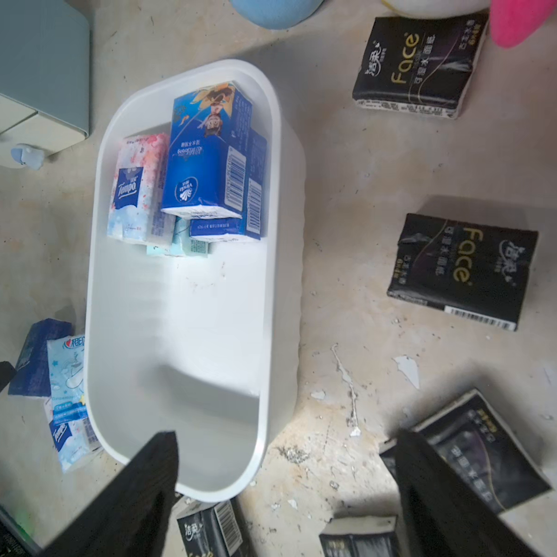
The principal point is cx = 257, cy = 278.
<question>Find the displacement vector from the gripper fingertips to the black packet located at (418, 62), in cm, with components along the camera axes, x right, y down, z forward.</question>
<answer>8.1, -16.1, 7.9</answer>
